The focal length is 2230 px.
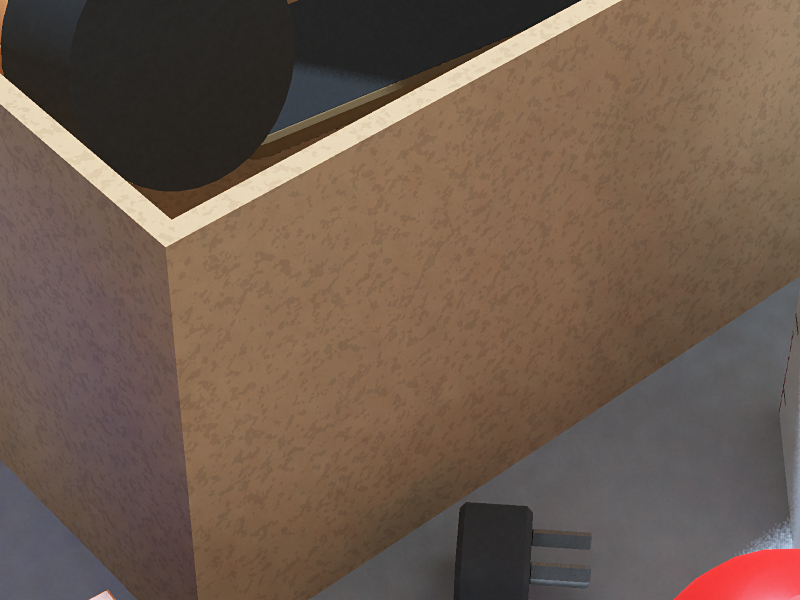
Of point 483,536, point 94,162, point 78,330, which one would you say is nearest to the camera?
point 94,162

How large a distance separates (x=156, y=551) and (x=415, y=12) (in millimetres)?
220

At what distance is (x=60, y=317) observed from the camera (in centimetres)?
62.3

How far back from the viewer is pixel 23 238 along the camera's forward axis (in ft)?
2.024

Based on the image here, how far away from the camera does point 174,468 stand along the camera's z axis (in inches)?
23.94

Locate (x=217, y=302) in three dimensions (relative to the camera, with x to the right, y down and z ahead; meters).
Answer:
(-0.047, 0.001, 0.571)

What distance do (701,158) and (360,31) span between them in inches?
5.21

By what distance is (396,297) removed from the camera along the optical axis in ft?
2.050

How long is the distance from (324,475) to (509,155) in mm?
109

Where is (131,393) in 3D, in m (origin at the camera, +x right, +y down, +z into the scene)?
(-0.073, 0.025, 0.607)

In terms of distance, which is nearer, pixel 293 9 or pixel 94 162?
pixel 94 162

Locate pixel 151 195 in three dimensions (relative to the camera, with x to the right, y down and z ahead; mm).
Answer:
(-91, -38, 812)

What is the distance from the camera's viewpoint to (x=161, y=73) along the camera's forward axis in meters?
0.634

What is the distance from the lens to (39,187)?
0.591 metres

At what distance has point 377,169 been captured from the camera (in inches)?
23.08

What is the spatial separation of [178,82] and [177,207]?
6.80 inches

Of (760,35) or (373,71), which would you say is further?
(373,71)

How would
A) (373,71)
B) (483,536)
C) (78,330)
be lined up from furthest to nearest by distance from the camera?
(373,71) → (483,536) → (78,330)

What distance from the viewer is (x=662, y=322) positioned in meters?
0.738

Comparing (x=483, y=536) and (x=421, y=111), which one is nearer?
(x=421, y=111)

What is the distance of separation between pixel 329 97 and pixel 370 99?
0.013 meters

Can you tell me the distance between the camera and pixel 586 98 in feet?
2.082

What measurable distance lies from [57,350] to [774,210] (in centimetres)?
25.4
